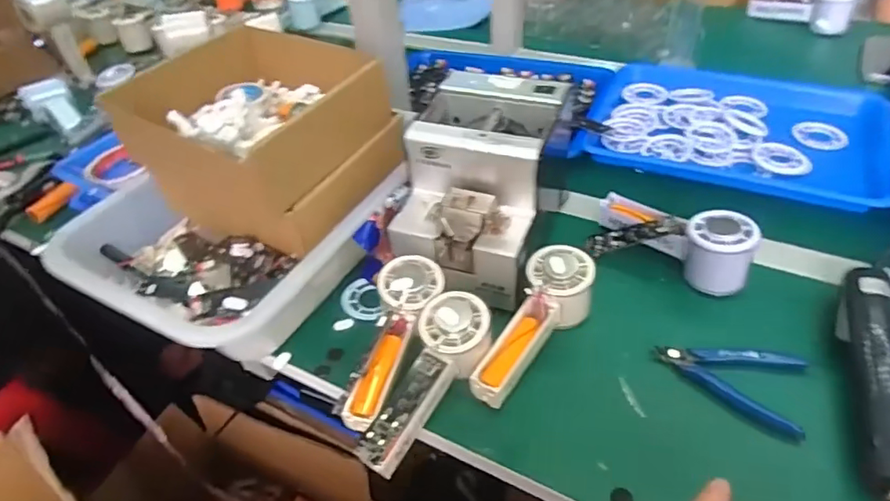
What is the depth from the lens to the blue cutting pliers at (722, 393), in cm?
45.8
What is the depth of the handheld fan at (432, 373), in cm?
44.6
